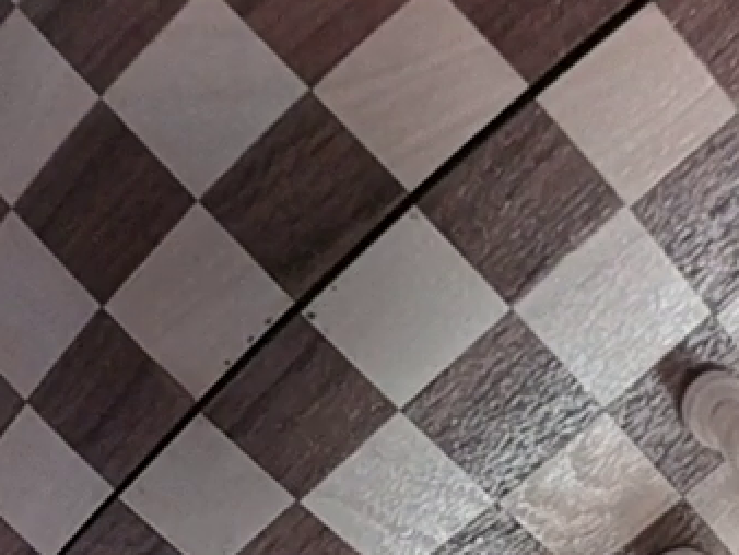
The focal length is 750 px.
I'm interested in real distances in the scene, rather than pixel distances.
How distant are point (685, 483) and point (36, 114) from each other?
16.0 cm

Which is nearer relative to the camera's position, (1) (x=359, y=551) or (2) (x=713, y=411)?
(2) (x=713, y=411)

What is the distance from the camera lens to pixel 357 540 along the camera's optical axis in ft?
0.511

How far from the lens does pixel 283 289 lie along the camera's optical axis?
0.479ft

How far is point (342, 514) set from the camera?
15.5cm

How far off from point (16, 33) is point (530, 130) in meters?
0.107

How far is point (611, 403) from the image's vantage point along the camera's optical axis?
147 mm

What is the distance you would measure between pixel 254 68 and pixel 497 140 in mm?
48

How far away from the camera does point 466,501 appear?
0.153 meters

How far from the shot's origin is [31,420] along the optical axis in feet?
0.510

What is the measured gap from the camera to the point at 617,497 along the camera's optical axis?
151 mm

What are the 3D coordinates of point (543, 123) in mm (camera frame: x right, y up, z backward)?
(32, 30, -137)

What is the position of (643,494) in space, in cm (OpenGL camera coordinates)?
(6.0, -4.7, -15.0)

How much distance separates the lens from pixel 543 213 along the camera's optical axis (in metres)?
0.140

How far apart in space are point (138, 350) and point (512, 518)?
87mm

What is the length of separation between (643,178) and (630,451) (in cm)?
5.8

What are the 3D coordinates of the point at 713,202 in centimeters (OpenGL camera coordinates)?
(6.8, 1.6, -13.8)

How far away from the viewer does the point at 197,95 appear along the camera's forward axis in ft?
0.461
